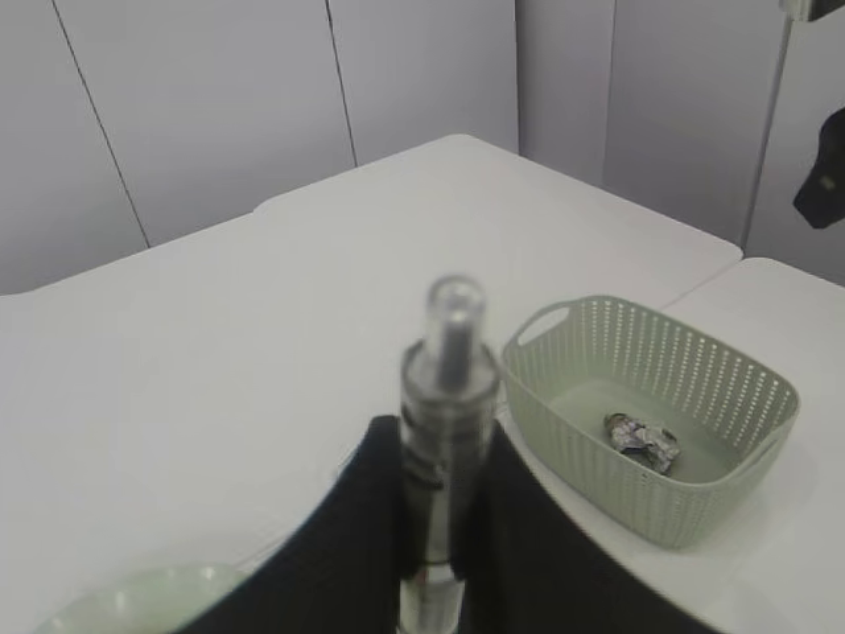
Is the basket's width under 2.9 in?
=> No
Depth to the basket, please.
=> ~24.4 in
